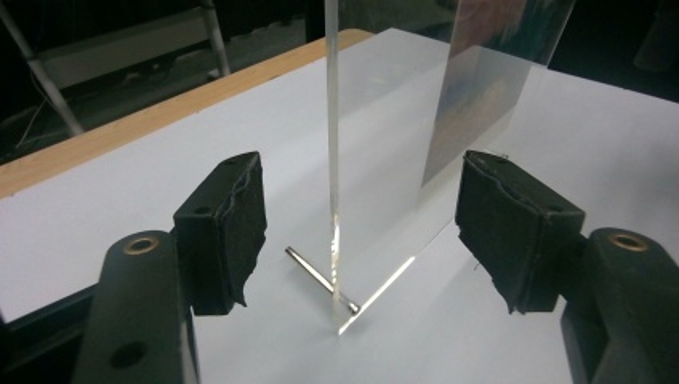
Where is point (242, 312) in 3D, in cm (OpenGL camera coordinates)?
(-6.6, -8.2, -23.7)

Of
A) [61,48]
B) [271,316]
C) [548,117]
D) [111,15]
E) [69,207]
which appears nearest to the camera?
[271,316]

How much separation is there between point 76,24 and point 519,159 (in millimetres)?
1915

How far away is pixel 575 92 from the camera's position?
0.468 metres

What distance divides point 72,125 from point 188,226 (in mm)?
1783

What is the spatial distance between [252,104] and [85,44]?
143.8 cm

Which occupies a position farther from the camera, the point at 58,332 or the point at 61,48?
the point at 61,48

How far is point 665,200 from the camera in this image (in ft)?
1.023

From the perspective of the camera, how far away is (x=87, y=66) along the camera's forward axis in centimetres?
143.7

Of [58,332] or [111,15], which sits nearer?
[58,332]

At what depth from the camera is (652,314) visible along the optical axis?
0.171ft

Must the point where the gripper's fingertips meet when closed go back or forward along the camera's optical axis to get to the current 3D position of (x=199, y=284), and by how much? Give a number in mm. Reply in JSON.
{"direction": "back", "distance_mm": 32}

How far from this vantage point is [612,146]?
0.375 metres

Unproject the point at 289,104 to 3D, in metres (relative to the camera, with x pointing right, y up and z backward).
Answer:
(-0.065, 0.112, -0.446)

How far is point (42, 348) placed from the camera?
6.1 cm

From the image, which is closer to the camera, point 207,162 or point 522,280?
point 522,280

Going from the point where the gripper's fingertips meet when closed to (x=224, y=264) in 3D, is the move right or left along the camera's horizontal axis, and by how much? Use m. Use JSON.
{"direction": "left", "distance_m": 0.029}

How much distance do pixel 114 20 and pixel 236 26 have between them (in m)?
0.791

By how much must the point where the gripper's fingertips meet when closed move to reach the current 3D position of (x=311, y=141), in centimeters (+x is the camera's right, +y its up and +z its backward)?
(-3.6, 5.2, -27.8)

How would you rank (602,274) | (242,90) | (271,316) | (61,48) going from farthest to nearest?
(61,48)
(242,90)
(271,316)
(602,274)

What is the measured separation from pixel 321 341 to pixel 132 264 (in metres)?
0.180

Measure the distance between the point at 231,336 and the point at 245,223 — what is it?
170 millimetres

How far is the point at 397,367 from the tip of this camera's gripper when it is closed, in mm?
155

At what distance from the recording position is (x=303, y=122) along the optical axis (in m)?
0.415

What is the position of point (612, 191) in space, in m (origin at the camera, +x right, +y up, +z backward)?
(0.255, 0.001, -0.322)

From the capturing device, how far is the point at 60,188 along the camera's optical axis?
33.4cm

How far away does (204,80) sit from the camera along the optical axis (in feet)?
6.441
